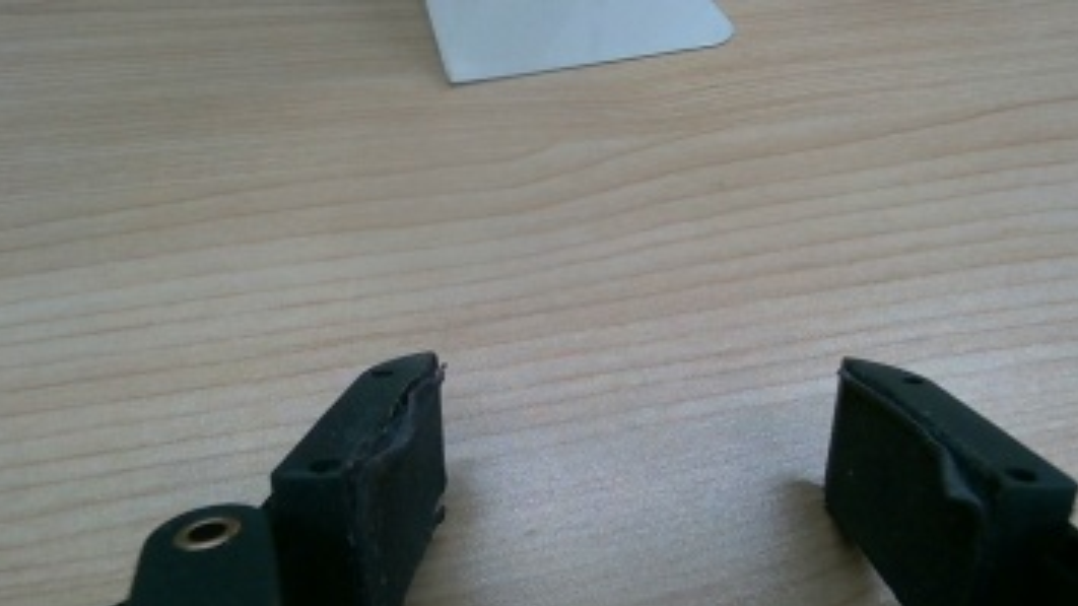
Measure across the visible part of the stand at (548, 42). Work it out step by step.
True size ≈ 7.9 cm
Edges: (436, 42), (720, 42)
Size in the image = 720 - 436 = 284 px
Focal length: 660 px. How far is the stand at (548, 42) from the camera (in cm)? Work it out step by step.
Distance = focal length * true size / size in the image = 660 * 7.9 / 284 = 18.4 cm
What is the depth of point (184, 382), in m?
0.118
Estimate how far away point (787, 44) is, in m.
0.186
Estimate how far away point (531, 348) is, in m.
0.124
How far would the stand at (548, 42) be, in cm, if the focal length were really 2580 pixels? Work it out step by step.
Distance = focal length * true size / size in the image = 2580 * 7.9 / 284 = 71.8 cm
